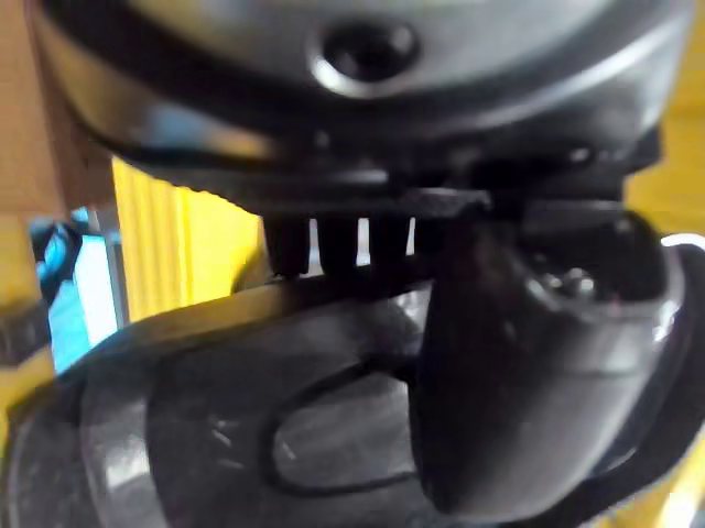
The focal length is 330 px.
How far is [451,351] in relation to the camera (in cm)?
6.2

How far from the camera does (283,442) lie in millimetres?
80

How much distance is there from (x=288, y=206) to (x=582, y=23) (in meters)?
0.050

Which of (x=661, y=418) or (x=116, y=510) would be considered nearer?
(x=116, y=510)

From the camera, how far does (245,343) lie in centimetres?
7.5

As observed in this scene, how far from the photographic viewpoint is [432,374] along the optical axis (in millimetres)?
68

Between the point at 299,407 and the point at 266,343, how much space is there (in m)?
0.018

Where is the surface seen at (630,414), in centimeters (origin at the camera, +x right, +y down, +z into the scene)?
(11.1, 5.5, 13.8)

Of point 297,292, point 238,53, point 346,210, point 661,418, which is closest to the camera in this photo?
point 238,53

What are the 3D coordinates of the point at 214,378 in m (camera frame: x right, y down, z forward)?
(-0.034, 0.021, 0.073)

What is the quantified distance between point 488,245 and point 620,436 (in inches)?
5.68

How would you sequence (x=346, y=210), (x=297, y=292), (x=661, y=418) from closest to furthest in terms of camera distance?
1. (x=346, y=210)
2. (x=297, y=292)
3. (x=661, y=418)

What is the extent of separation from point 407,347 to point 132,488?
67mm

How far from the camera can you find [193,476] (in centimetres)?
7.3

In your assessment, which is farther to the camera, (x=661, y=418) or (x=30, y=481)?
(x=661, y=418)

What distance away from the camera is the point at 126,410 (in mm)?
68

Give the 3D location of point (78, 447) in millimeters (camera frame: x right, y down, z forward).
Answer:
(-57, 33, 65)

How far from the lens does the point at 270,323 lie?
0.077 meters

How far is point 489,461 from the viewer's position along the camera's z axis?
6.1cm

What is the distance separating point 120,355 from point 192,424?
21mm

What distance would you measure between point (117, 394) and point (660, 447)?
0.200 m

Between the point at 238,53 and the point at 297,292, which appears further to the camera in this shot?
the point at 297,292

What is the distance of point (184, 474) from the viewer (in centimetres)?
7.3
